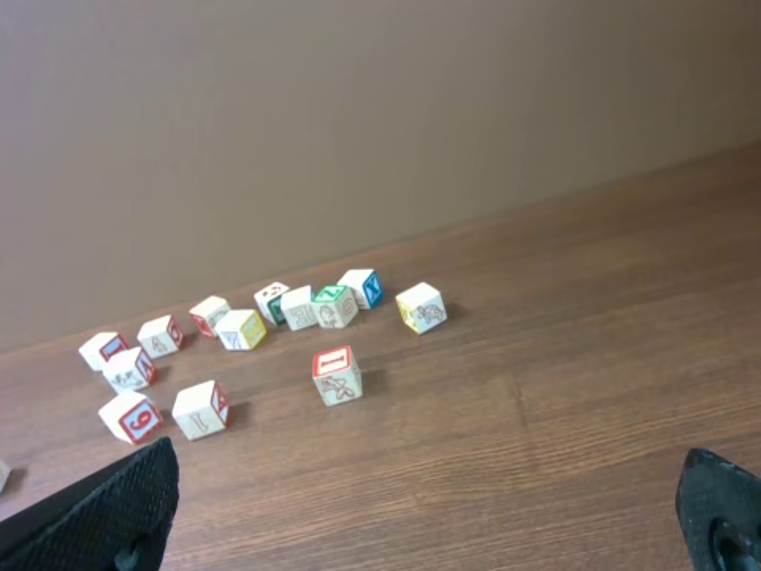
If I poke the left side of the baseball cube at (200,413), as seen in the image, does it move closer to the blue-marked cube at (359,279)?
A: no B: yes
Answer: B
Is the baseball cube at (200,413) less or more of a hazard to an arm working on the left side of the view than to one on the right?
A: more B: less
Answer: A
